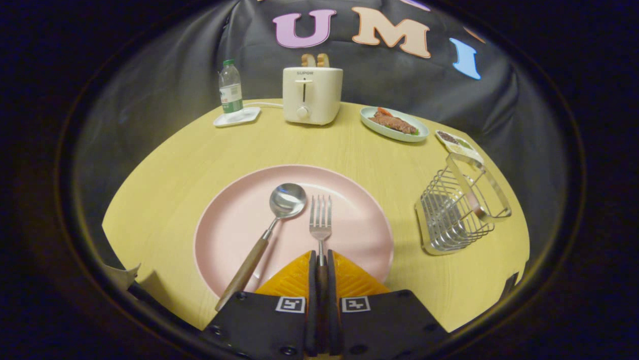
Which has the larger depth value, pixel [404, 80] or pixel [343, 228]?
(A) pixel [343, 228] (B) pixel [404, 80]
(B) pixel [404, 80]
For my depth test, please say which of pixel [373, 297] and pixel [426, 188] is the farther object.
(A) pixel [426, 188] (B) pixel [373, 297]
(A) pixel [426, 188]
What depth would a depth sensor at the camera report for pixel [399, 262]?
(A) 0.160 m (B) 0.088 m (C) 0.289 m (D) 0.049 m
(A) 0.160 m
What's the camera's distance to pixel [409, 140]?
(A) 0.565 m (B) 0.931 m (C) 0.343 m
(C) 0.343 m
